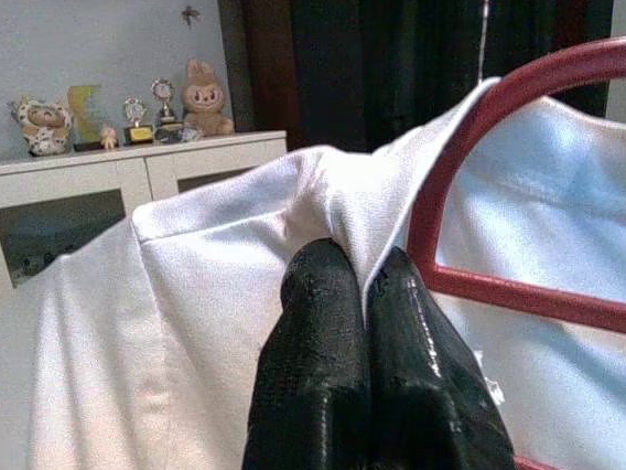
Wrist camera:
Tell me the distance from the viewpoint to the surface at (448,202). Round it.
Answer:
about 12 cm
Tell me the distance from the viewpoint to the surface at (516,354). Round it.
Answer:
about 12 cm
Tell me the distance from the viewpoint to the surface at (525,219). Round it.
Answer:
about 12 cm
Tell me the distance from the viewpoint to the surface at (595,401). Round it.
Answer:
about 12 cm
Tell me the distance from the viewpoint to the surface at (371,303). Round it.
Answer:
about 7 cm
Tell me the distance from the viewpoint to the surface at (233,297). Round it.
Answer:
about 12 cm
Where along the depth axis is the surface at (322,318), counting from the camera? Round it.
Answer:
about 7 cm
